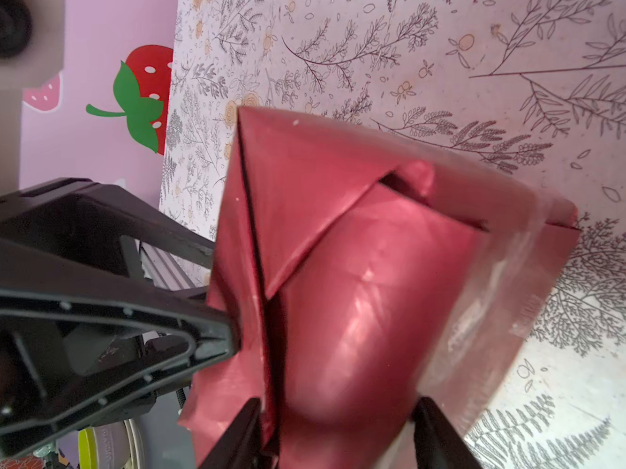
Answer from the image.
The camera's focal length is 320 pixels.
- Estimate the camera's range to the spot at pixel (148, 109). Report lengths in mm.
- around 568 millimeters
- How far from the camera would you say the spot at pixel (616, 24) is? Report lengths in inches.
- around 4.8 inches
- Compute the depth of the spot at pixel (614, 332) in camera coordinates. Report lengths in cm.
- around 12.5 centimeters
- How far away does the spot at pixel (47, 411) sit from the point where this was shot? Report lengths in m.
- around 0.107 meters
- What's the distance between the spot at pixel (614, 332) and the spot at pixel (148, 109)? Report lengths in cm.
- around 64.9 centimeters
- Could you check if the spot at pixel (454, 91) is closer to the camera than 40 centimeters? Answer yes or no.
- yes
